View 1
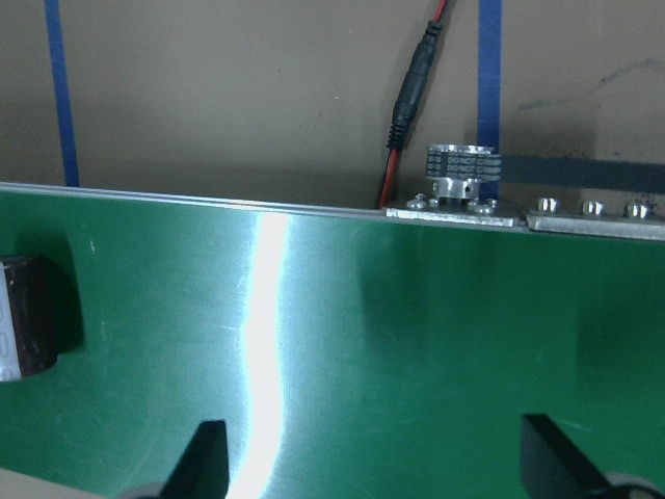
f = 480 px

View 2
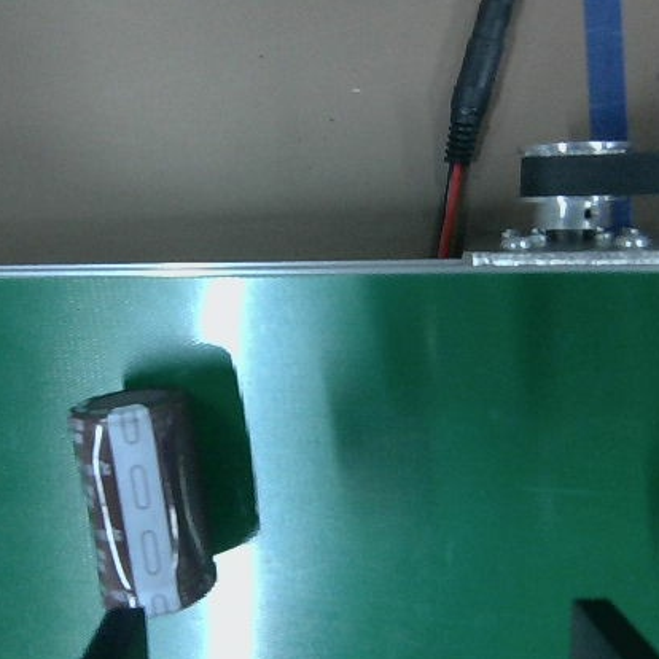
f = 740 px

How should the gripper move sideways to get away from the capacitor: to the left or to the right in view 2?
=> right
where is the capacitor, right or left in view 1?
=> left
